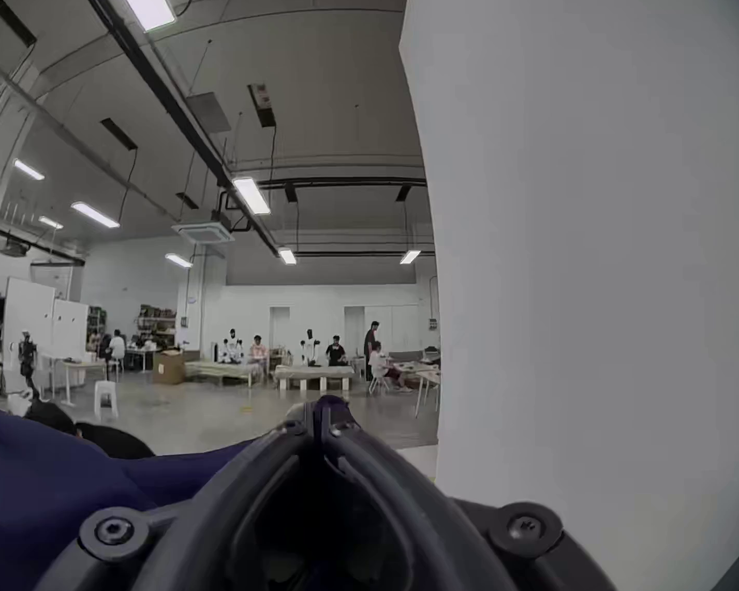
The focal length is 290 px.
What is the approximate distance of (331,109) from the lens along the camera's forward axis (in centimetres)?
472.4

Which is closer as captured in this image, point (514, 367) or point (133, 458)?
point (514, 367)

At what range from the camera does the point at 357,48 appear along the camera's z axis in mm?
3417

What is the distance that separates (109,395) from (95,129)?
531.6 centimetres

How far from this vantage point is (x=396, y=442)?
356.2cm

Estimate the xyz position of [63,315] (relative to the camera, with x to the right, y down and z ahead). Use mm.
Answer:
(-5486, 486, 3333)

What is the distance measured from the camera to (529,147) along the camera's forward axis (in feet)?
1.802

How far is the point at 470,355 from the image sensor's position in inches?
36.39

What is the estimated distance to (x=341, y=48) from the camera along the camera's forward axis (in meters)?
3.378

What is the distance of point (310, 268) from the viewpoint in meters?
8.134

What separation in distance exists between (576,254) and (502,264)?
27.7 centimetres

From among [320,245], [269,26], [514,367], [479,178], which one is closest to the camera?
[514,367]

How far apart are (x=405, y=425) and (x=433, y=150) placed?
407.5cm

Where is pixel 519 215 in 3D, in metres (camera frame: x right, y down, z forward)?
(0.362, -0.181, 0.633)

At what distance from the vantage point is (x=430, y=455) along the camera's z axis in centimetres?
300.0

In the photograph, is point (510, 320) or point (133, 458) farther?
point (133, 458)

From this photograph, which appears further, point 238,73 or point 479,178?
point 238,73

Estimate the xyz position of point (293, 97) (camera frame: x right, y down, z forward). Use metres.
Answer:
(-1.223, -3.508, 4.306)

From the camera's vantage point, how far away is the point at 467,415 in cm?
91.1

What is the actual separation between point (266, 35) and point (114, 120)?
360.3 centimetres

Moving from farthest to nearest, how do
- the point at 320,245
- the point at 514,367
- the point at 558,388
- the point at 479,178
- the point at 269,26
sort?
1. the point at 320,245
2. the point at 269,26
3. the point at 479,178
4. the point at 514,367
5. the point at 558,388

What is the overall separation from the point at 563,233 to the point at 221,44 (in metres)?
4.926

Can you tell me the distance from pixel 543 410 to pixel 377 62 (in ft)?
16.551
